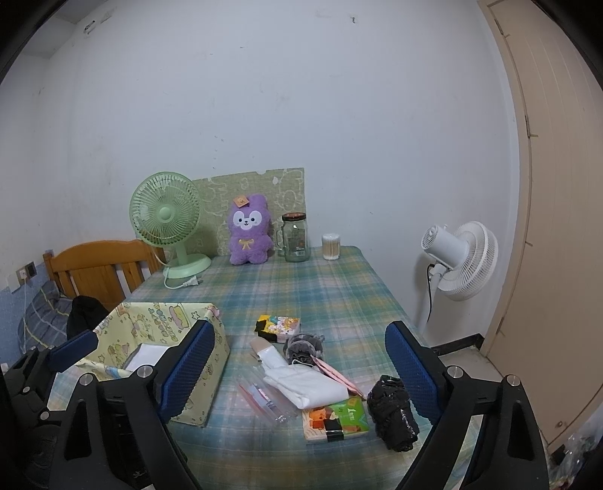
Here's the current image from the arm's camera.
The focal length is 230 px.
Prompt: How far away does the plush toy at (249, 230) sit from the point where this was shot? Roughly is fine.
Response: 71 cm

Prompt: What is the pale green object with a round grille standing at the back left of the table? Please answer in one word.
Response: Fan

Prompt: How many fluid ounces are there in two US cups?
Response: There are 16 US fluid ounces in two US cups.

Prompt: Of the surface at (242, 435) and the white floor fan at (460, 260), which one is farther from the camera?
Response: The white floor fan at (460, 260)

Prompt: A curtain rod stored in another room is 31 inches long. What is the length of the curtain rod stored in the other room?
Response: The curtain rod is 31 inches long.

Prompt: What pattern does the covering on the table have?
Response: The covering has a plaid pattern of crossing coloured bands.

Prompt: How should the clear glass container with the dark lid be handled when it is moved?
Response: Grip gently and keep upright.

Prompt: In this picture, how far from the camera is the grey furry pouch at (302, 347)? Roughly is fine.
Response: 32 cm

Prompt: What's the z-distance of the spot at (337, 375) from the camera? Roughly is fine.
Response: 27 cm

